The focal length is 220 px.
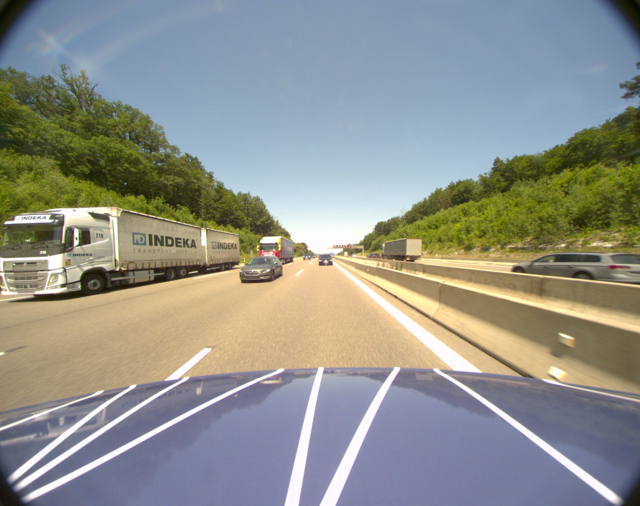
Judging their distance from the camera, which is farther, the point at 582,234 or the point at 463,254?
the point at 463,254

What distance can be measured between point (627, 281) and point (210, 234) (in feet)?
77.9

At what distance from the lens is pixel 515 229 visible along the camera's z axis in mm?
37143

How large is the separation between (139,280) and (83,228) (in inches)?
146

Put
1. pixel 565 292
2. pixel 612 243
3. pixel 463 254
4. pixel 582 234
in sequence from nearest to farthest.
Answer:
pixel 565 292
pixel 612 243
pixel 582 234
pixel 463 254

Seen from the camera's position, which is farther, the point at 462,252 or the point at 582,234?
the point at 462,252

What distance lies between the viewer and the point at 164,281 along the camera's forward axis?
14568 mm

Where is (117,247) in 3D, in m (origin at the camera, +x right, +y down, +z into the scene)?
(-9.98, -0.41, 11.03)

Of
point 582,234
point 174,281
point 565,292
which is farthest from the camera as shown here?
point 582,234

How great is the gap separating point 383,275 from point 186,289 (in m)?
9.75

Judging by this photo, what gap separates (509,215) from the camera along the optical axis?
44.2m

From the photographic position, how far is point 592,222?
93.0 feet

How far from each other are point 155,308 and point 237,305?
2.76 meters

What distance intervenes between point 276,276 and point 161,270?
7111 mm

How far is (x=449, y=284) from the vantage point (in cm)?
871

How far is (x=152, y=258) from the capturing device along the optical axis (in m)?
13.1

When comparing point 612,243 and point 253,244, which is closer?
point 612,243

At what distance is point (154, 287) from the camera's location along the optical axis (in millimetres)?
12539

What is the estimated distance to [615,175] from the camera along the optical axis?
1196 inches

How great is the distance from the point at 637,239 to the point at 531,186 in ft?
108

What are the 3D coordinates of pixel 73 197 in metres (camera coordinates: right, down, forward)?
(-26.36, -6.20, 23.92)

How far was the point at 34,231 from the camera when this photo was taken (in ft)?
30.0

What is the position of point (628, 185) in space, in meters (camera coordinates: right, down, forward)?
(36.05, -8.22, 26.35)
